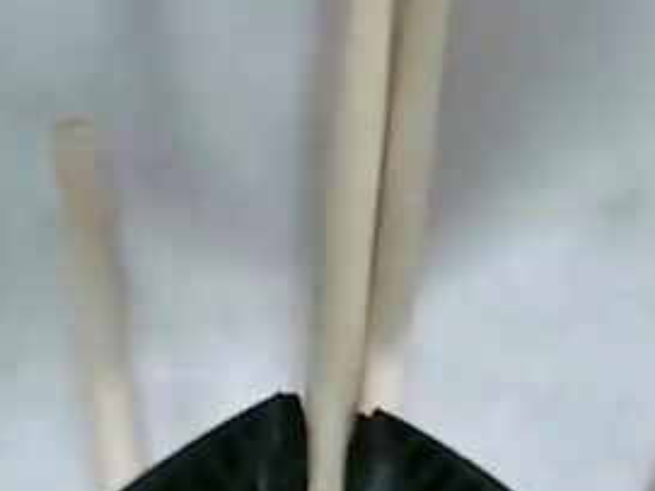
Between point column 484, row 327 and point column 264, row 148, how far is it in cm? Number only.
3.9
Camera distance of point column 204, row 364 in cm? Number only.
14.8
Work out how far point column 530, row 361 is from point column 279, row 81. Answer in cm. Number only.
5.2
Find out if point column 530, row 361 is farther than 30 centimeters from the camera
no
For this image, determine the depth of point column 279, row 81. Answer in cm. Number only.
13.9
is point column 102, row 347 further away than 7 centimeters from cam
yes
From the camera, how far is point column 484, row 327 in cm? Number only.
14.9
